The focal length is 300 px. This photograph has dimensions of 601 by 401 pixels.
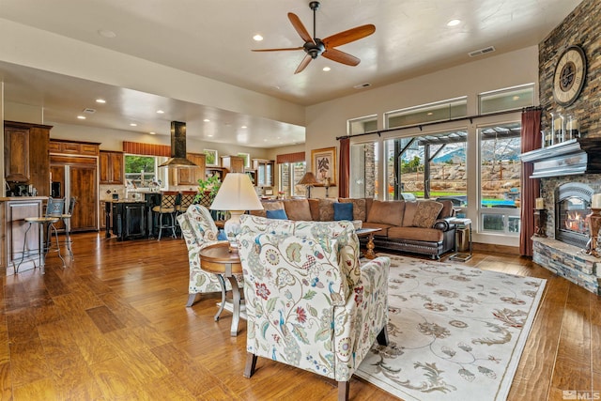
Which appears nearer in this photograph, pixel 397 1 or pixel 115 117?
pixel 397 1

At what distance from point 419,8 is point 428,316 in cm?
358

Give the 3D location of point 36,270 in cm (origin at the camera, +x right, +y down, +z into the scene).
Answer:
(-371, 99, 420)

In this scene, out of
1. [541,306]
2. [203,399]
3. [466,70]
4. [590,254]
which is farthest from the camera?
[466,70]

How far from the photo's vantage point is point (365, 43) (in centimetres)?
456

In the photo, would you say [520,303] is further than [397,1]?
No

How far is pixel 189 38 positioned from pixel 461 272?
504 centimetres

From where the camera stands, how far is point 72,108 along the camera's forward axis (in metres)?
6.21

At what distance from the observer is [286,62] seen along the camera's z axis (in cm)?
520

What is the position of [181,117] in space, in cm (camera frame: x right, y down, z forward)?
(-275, -191, 695)

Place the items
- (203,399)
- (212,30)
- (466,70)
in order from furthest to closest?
1. (466,70)
2. (212,30)
3. (203,399)

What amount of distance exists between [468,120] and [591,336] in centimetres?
429

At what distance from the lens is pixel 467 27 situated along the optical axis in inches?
164

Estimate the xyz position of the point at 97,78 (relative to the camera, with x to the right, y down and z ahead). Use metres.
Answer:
(-3.11, -1.87, 4.59)

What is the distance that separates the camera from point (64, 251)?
18.2 ft

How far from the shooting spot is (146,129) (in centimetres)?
854

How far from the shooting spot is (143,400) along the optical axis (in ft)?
5.22

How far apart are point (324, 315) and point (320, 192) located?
22.0 ft

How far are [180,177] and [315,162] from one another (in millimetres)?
4716

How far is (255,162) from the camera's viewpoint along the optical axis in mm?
12305

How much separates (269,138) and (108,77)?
5.78m

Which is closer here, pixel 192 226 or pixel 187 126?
pixel 192 226

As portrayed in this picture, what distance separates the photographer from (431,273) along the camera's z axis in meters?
3.93
